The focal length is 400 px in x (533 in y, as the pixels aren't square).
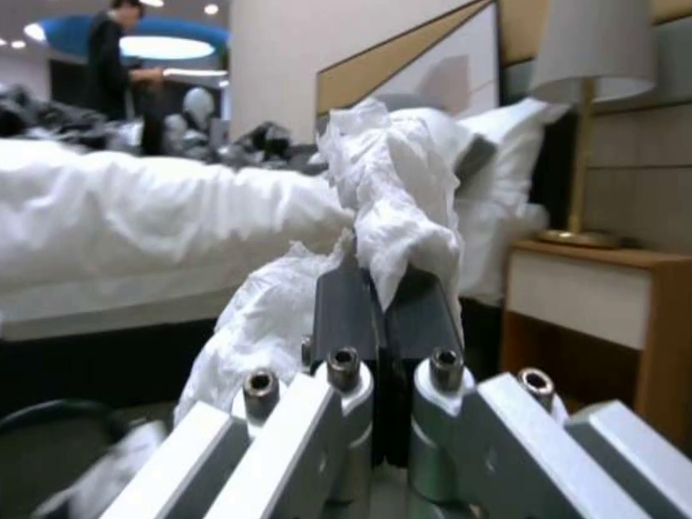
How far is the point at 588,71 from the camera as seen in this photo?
3.518 feet

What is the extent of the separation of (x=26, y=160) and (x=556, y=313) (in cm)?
119.6

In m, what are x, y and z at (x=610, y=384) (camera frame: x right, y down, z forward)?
(0.800, 0.284, 1.219)

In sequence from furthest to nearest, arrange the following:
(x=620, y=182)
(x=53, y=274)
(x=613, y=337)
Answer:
1. (x=620, y=182)
2. (x=613, y=337)
3. (x=53, y=274)

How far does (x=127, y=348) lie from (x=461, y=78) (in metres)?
1.436

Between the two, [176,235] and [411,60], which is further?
[411,60]

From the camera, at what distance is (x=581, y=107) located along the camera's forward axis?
3.862 ft

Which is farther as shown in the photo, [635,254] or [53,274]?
[635,254]

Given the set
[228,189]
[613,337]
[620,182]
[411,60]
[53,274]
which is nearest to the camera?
[53,274]

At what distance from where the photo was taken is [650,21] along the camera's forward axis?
1069 mm

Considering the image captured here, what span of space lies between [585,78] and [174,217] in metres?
1.057

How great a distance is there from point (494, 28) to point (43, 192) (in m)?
1.458

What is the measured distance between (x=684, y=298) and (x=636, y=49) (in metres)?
0.492

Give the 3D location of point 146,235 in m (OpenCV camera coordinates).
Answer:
(-0.354, -0.031, 0.716)

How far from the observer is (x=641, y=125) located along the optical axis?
3.851 feet

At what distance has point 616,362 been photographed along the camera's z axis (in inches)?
47.49

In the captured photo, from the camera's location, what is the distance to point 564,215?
4.411 ft

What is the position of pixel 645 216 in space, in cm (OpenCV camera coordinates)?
(86.7, -9.3, 117.7)

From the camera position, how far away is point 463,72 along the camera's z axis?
1.653 meters

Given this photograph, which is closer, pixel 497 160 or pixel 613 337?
pixel 613 337

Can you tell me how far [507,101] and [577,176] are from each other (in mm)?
436

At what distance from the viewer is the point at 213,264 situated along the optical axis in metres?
0.767

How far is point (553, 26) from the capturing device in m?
1.137
